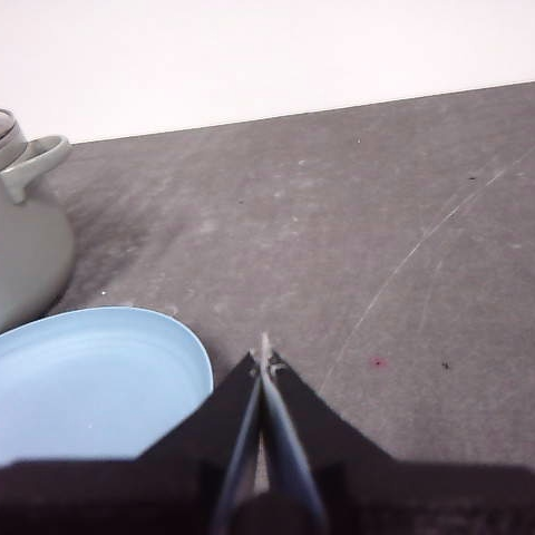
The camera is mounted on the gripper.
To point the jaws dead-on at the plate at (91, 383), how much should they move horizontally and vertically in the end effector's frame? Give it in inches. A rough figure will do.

left by 4, down by 4

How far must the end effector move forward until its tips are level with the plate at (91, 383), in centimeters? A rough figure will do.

15

